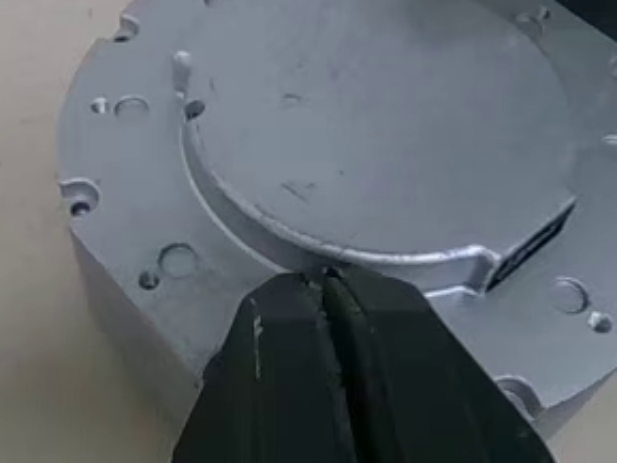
### depth check: pixel [391, 308] vs pixel [449, 77], which is farther
Tell me briefly.
Pixel [449, 77] is the farther one.

### distance pixel [460, 80] and pixel [173, 3]
Tell me briefly.
~4.4 cm

### I'm wondering how far pixel [244, 156] is from the housing seen at [374, 165]. Tell me briefly.
Best guess: 1.7 cm.

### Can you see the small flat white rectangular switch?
No

